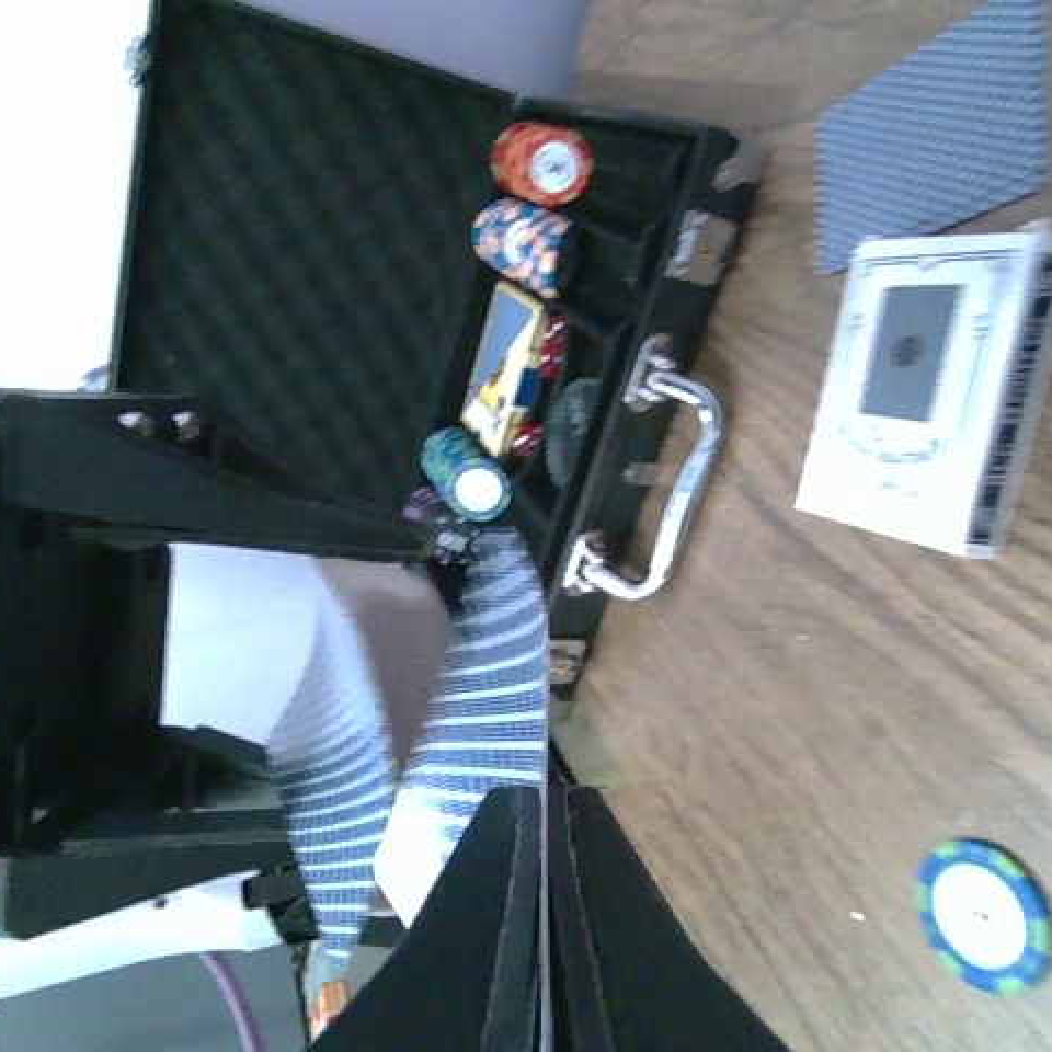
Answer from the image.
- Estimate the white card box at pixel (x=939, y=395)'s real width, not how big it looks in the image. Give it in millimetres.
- 68 mm
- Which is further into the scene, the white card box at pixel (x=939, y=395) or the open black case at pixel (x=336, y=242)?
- The open black case
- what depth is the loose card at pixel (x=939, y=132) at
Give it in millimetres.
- 275 mm
